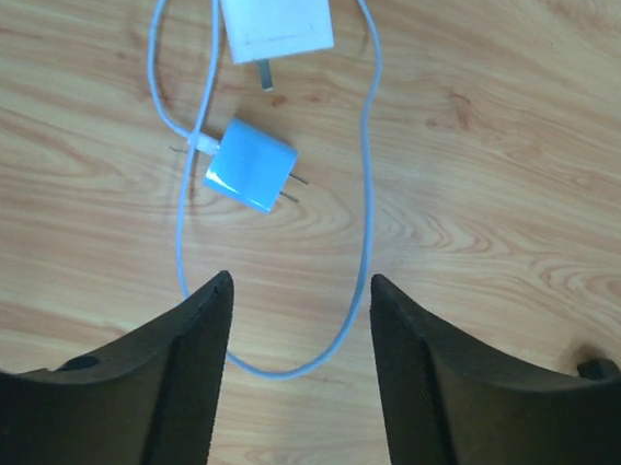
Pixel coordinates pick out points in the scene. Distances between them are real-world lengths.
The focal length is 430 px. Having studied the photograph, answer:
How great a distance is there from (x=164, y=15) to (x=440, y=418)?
0.793 feet

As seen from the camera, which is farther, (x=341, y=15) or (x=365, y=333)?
(x=365, y=333)

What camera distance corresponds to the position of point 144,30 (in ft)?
0.763

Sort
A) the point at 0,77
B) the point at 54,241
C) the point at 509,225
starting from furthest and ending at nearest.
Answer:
the point at 509,225
the point at 54,241
the point at 0,77

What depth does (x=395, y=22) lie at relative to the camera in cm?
24.4

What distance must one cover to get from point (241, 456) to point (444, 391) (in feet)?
1.044

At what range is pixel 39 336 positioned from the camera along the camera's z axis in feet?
0.947

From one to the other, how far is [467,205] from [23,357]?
32.3 cm

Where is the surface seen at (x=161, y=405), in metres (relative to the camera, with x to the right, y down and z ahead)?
(-0.026, 0.031, 0.075)

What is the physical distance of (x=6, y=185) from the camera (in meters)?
0.253

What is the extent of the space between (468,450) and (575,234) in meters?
0.292

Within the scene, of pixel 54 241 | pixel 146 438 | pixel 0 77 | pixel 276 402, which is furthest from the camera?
pixel 276 402

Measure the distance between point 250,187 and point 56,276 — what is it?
0.148 m

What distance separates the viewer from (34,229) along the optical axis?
26.4 centimetres

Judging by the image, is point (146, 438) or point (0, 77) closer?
point (146, 438)

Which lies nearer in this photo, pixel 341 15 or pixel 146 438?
pixel 146 438

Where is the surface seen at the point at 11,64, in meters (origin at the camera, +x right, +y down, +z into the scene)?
(-0.167, -0.094, 0.232)

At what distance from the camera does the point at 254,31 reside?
21.0 cm

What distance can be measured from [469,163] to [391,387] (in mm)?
203

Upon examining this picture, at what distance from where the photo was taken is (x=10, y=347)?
0.948ft

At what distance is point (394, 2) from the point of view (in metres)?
0.241

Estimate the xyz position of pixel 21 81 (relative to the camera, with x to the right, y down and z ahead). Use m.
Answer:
(-0.163, -0.085, 0.235)

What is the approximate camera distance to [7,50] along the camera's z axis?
23.0 centimetres
